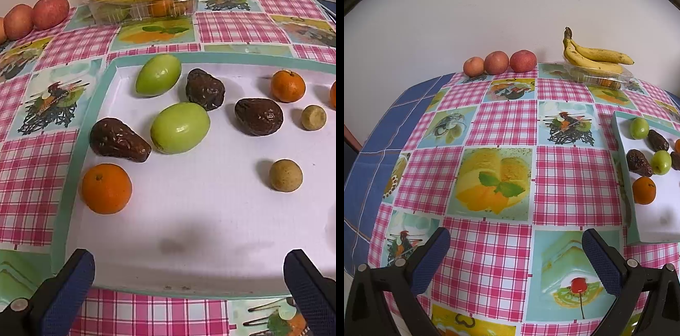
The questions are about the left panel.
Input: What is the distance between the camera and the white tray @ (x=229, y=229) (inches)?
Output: 7 inches.
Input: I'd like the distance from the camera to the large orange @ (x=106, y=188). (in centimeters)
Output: 18 centimeters.
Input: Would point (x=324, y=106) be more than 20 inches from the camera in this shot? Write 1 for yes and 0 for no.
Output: 0
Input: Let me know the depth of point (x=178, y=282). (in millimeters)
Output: 167 millimeters.
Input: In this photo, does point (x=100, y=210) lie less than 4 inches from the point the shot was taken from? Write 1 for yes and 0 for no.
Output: 0
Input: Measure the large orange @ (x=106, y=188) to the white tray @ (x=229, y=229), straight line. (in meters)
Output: 0.09 meters.
